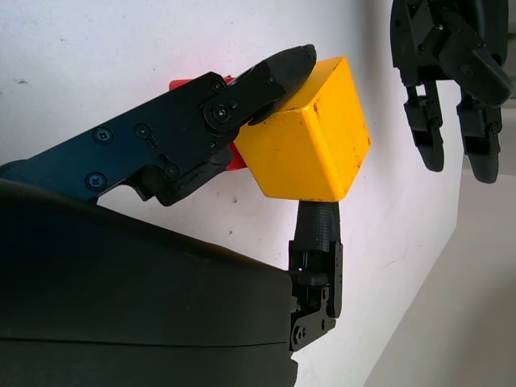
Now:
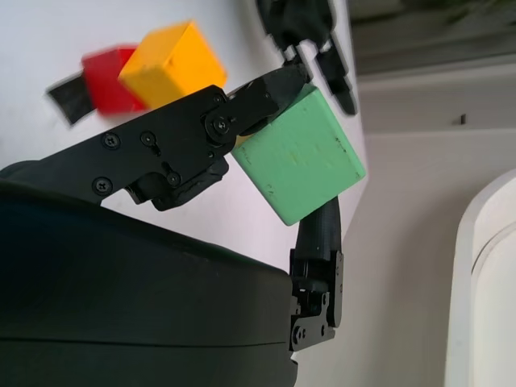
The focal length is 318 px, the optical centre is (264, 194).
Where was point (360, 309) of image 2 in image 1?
[414, 375]
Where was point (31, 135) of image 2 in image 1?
hidden
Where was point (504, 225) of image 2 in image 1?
out of view
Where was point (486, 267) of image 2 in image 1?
out of view
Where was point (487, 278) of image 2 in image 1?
out of view
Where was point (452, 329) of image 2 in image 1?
out of view
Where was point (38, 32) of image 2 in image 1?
[122, 56]
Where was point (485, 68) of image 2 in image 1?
out of view
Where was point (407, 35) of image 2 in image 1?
out of view
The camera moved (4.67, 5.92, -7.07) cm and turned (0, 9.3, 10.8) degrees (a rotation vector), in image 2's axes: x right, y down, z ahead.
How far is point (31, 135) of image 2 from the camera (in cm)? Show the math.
In image 1: hidden, so can't triangulate
Estimated depth ≈ 22.7 cm
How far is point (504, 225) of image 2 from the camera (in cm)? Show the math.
In image 1: out of view, so can't triangulate
Estimated depth ≈ 98.0 cm
